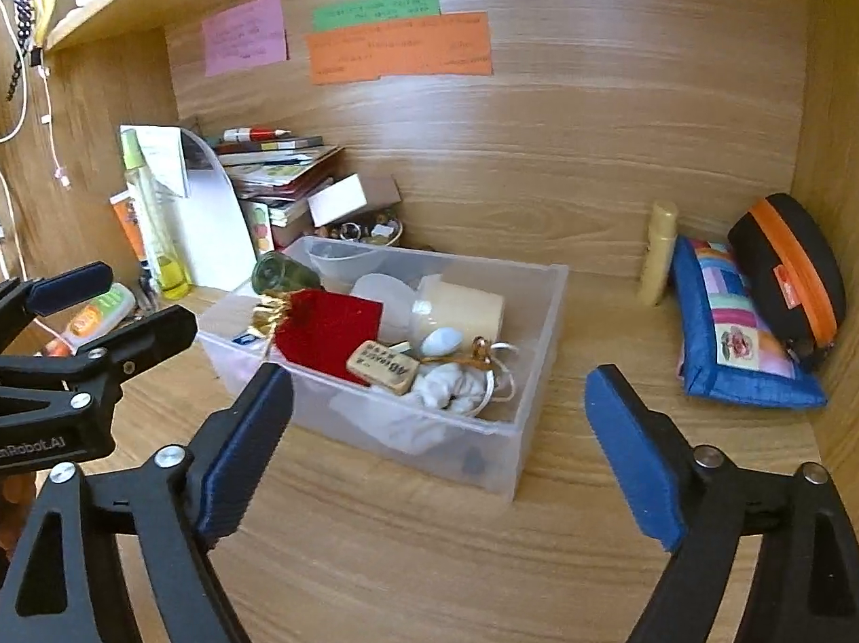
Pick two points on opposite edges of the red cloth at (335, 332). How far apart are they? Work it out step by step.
Real span ~ 5.5 cm
Edges: (287, 318), (364, 342)
Apparent span = sqrt((364 - 287)**2 + (342 - 318)**2) = 81 px
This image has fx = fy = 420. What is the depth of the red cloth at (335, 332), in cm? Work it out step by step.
Depth = focal length * real span / apparent span = 420 * 5.5 / 81 = 28.5 cm
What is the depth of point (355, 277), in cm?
40.6
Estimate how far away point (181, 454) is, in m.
0.065
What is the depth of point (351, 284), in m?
0.415
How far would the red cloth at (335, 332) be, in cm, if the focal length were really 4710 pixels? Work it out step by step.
Depth = focal length * real span / apparent span = 4710 * 5.5 / 81 = 319.8 cm
